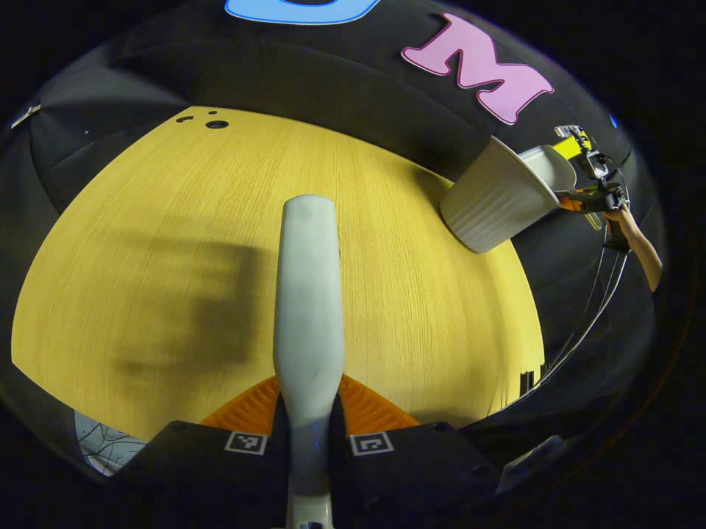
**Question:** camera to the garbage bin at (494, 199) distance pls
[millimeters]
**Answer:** Around 387 mm

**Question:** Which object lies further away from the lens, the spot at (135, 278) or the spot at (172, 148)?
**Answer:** The spot at (172, 148)

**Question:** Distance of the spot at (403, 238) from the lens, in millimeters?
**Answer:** Around 392 mm

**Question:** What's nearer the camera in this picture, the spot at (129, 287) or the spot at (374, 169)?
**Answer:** The spot at (129, 287)

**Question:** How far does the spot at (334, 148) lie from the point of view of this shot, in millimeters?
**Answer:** Around 473 mm

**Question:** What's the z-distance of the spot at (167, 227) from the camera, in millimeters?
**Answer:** Around 214 mm

